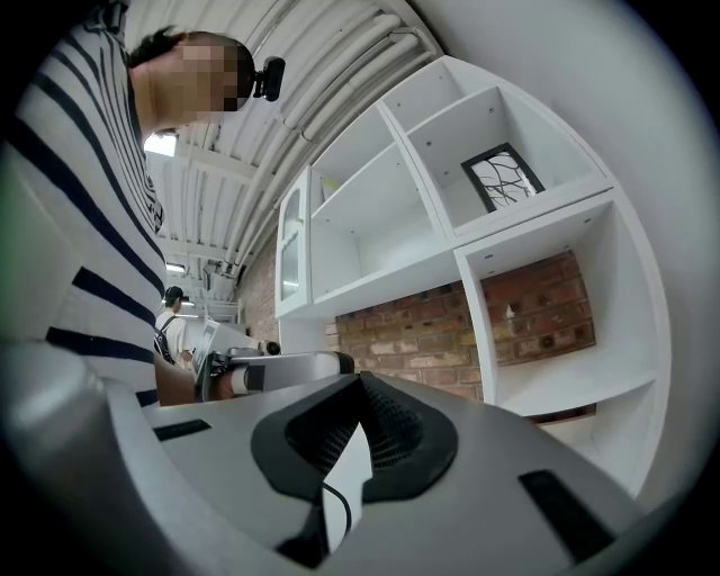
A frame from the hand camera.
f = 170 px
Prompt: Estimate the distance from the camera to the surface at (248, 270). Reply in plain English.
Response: Relative to the camera, the surface at (248, 270) sits at a depth of 2991 mm.

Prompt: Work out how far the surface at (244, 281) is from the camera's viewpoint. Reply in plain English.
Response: The z-distance from the camera to the surface at (244, 281) is 3085 mm.

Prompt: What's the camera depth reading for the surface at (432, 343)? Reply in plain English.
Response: From where the picture was taken, the surface at (432, 343) is about 552 mm away.

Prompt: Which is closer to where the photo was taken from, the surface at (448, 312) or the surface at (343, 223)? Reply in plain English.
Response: For the surface at (448, 312) versus the surface at (343, 223), closer to the camera is the surface at (448, 312).

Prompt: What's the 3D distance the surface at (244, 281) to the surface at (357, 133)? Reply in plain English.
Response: The straight-line distance between the surface at (244, 281) and the surface at (357, 133) is 3488 mm.

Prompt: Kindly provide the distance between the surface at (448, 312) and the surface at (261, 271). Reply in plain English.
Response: From the surface at (448, 312) to the surface at (261, 271) it is 2483 mm.

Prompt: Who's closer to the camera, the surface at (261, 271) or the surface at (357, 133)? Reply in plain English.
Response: In this photo, of the surface at (261, 271) and the surface at (357, 133), the one closer to the camera is the surface at (357, 133).

